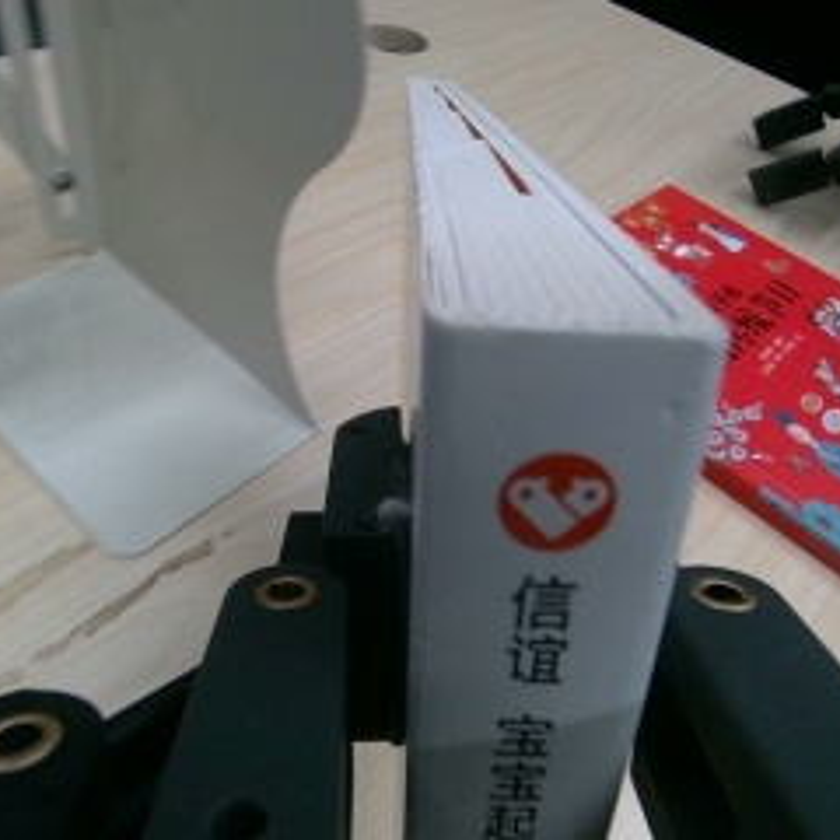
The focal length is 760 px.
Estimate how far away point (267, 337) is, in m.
0.274
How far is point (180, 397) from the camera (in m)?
0.282
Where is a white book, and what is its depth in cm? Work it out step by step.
Location: (575, 344)
Opposite edges: (416, 460), (703, 461)
Span in the image = sqrt((703 - 416)^2 + (461 - 460)^2) = 287 px
Physical span: about 1.9 cm
Distance = focal length * physical span / span in the image = 760 * 1.9 / 287 = 5.0 cm
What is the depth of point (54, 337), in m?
0.291
